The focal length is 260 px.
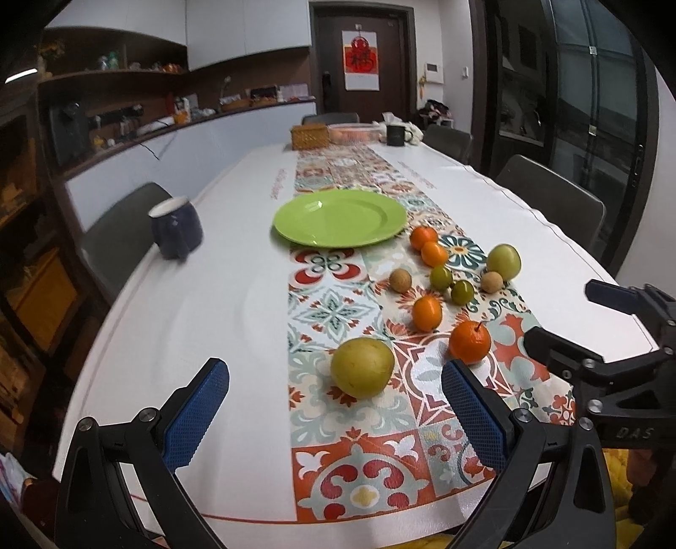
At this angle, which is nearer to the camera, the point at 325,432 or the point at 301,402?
the point at 325,432

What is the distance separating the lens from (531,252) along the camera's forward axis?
0.352 meters

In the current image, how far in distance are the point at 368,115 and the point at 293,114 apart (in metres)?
0.853

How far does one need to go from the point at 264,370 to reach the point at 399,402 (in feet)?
0.406

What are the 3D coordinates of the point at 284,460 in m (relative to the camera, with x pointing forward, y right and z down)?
(0.162, -0.038, 0.131)

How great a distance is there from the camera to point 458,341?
0.206 meters

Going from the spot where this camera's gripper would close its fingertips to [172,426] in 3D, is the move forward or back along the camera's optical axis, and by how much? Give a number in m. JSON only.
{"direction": "back", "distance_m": 0.071}

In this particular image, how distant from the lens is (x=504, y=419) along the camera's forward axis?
0.061 m

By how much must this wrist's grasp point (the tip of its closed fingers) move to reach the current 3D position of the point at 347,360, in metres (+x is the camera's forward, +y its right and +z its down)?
(0.052, 0.009, 0.018)

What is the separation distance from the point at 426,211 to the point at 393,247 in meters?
0.158

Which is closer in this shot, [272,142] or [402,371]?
[402,371]

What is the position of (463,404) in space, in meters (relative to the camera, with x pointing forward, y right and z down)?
(0.085, 0.050, 0.046)

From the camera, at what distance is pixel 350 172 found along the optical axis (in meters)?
0.665

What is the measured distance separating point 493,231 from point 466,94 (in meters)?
2.032

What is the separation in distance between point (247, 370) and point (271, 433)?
0.221 ft

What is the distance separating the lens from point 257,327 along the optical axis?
0.266 meters

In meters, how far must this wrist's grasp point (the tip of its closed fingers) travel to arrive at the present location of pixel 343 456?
0.097

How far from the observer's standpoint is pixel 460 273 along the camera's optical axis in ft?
1.045

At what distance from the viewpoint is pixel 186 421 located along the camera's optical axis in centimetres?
6.8

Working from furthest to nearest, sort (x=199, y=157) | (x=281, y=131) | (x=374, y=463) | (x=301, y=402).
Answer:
(x=281, y=131), (x=199, y=157), (x=301, y=402), (x=374, y=463)

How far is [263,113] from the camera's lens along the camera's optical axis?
170.5cm

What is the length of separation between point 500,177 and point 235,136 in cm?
200.0

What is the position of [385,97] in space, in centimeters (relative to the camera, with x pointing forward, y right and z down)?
(204.2, 50.4, -188.7)

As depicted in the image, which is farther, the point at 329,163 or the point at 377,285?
the point at 329,163

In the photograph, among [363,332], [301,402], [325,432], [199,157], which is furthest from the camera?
[199,157]

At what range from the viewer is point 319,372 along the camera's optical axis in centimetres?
22.2

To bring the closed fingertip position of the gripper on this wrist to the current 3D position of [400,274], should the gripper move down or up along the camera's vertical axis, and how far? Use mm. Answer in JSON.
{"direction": "up", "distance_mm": 49}
